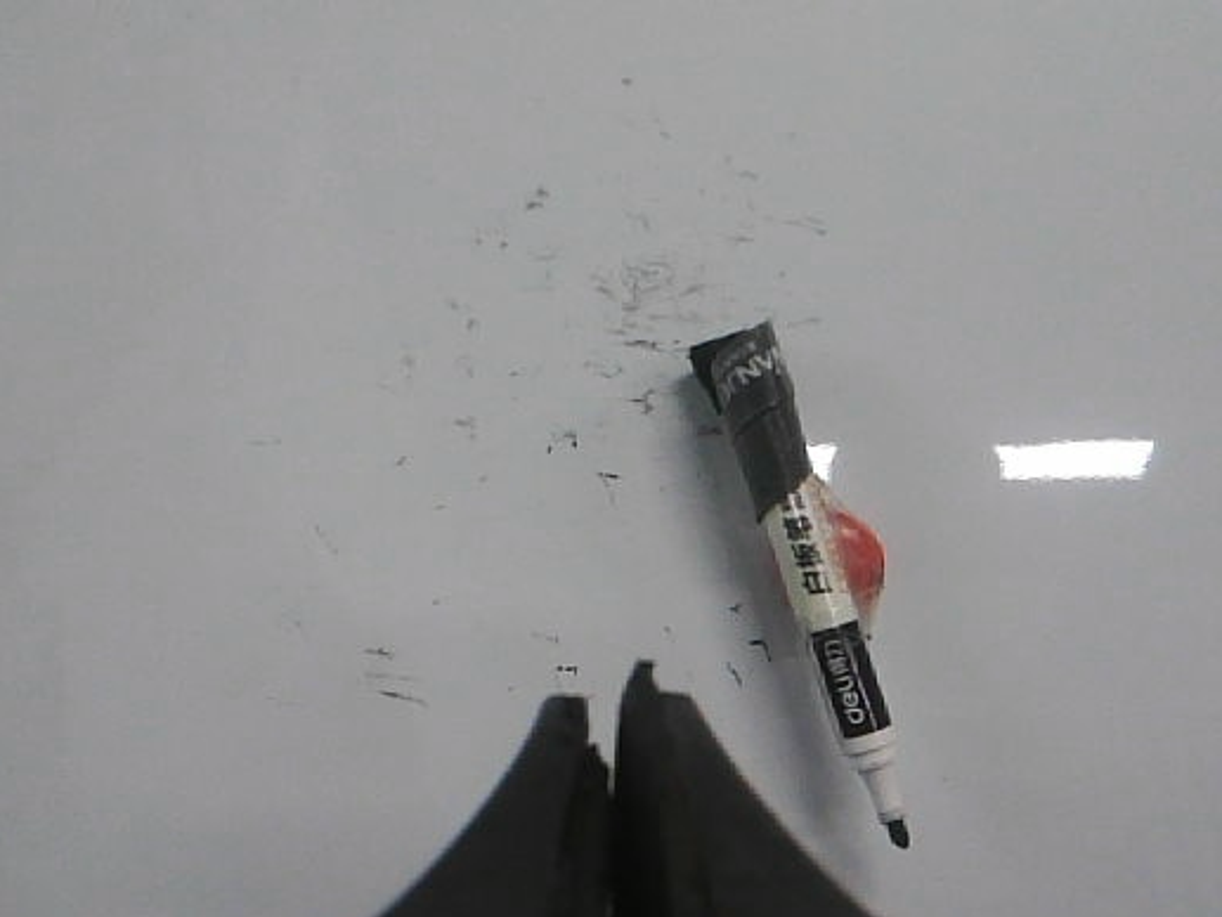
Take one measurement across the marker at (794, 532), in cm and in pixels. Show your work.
True size ≈ 13.7 cm
Endpoints: (729, 336), (899, 845)
Size in the image = sqrt((899 - 729)^2 + (845 - 336)^2) = 537 px
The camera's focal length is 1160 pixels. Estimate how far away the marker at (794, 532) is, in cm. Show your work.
Depth = focal length * true size / size in the image = 1160 * 13.7 / 537 = 29.6 cm
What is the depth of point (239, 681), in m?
0.320
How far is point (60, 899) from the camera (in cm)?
31.8
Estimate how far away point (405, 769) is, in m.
0.317
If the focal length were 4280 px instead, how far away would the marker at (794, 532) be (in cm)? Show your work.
Depth = focal length * true size / size in the image = 4280 * 13.7 / 537 = 109.2 cm
